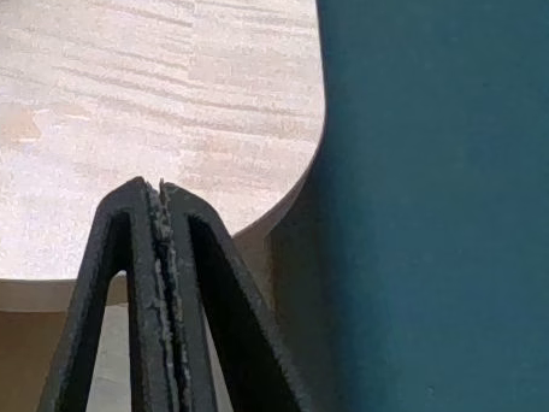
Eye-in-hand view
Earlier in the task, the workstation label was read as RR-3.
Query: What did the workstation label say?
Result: RR-3
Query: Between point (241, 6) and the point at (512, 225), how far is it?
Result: Approximately 45.2 cm
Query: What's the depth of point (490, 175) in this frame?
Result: Approximately 83.0 cm
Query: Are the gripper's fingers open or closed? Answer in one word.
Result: Closed
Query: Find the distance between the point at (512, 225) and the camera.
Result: Approximately 78.7 cm
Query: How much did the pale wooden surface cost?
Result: I can't tell its price from the photo.
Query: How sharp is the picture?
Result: Somewhat soft and grainy
